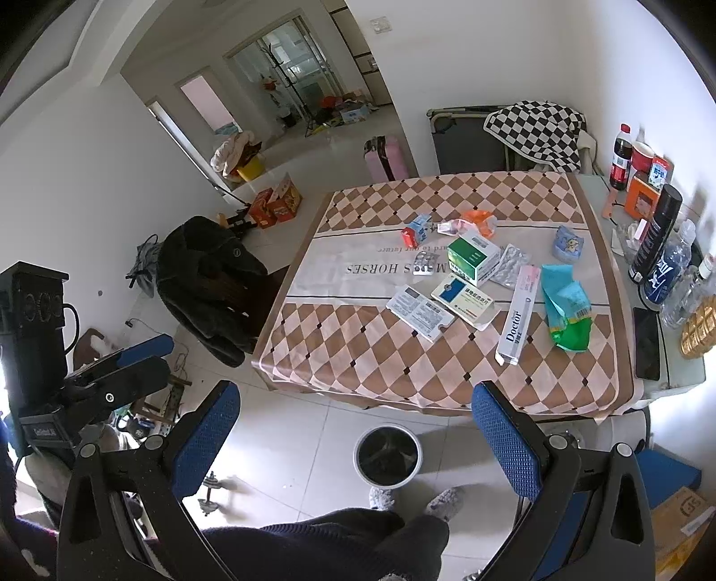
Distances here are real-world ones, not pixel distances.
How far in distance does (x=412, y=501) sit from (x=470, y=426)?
16.41 inches

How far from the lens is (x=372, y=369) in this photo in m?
0.566

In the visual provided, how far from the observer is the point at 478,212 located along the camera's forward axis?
659 millimetres

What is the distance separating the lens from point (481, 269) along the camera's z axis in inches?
21.60

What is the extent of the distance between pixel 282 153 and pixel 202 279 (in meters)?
3.351

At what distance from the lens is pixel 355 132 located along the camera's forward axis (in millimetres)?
3100

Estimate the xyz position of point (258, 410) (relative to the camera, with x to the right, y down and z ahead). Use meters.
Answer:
(-0.580, 0.642, 1.486)

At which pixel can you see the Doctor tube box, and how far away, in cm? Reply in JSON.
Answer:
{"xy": [517, 315], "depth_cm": 49.2}

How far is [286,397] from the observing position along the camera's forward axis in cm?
147.0

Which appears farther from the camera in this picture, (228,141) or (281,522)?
(228,141)

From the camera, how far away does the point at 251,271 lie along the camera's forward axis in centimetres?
132.3

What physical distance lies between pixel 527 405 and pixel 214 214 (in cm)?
327.1

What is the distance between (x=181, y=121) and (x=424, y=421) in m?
4.191

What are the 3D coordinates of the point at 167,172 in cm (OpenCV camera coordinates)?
(-194.0, -135.6, 211.4)

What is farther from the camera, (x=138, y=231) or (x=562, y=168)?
(x=138, y=231)

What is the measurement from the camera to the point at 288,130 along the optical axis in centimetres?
408.4

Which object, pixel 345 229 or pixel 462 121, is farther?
pixel 462 121

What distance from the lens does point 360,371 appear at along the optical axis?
0.573 m
